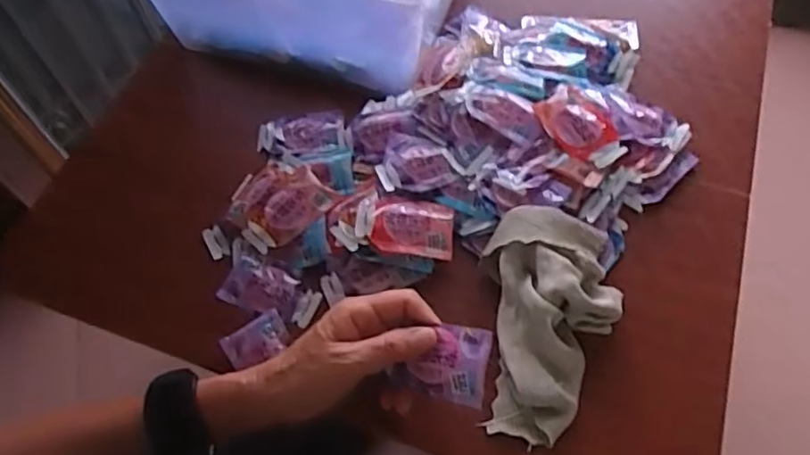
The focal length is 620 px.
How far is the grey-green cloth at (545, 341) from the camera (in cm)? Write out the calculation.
Opposite edges: (552, 207), (551, 447)
Physical size: about 17.6 cm
Apparent size = sqrt((552 - 551)^2 + (447 - 207)^2) = 240 px
Distance from the camera = focal length * physical size / apparent size = 620 * 17.6 / 240 = 45.5 cm
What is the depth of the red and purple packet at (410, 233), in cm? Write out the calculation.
Opposite edges: (368, 221), (453, 231)
Physical size: about 6.9 cm
Apparent size = sqrt((453 - 368)^2 + (231 - 221)^2) = 86 px
Distance from the camera = focal length * physical size / apparent size = 620 * 6.9 / 86 = 49.7 cm
